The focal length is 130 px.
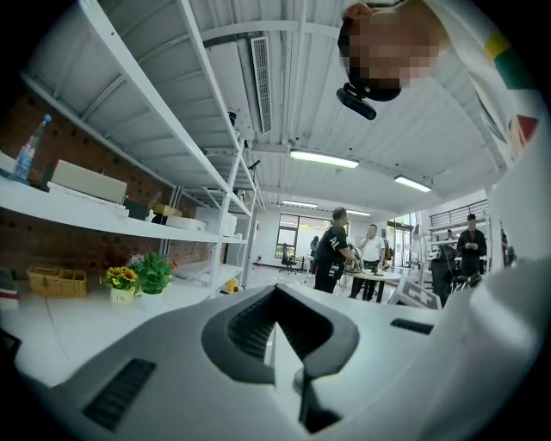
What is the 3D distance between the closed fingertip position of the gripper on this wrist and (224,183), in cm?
100.2

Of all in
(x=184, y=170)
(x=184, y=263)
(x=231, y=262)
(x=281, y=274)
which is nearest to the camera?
(x=184, y=170)

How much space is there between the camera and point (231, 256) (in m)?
2.798

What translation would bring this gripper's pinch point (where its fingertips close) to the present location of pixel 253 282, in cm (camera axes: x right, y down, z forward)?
(-56.8, 153.7, 305.9)

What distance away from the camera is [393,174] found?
2.281 meters

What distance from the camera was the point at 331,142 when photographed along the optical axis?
2094 mm

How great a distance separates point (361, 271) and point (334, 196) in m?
3.083

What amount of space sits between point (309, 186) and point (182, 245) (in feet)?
11.938

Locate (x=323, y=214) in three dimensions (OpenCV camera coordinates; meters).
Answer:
(2.111, -0.258, 5.526)

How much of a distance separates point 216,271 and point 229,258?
6.321 ft

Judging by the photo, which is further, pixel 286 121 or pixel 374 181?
pixel 374 181

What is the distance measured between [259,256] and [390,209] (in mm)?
5681

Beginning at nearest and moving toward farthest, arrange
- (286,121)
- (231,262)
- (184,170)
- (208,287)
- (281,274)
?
(184,170) → (208,287) → (286,121) → (231,262) → (281,274)

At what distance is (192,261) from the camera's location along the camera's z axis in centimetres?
163.4

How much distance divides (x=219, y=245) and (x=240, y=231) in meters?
1.873

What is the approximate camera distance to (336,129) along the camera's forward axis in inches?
70.40

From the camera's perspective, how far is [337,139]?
1.975 m

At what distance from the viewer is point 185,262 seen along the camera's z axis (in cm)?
148.0

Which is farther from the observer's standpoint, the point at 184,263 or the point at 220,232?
the point at 184,263

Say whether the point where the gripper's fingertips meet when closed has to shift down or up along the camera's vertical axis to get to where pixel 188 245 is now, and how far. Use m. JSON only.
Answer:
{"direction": "down", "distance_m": 0.267}

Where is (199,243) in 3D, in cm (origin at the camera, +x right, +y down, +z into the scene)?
(-114.1, 34.0, 178.7)

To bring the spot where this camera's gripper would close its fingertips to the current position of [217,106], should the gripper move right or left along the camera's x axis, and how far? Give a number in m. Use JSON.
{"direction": "left", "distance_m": 0.399}

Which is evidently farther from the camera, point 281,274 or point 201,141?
point 281,274

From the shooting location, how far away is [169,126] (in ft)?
1.102

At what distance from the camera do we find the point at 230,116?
0.972m

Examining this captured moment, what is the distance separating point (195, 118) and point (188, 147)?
595 mm

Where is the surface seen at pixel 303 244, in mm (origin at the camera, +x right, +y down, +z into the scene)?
(1210, 1006, 5461)
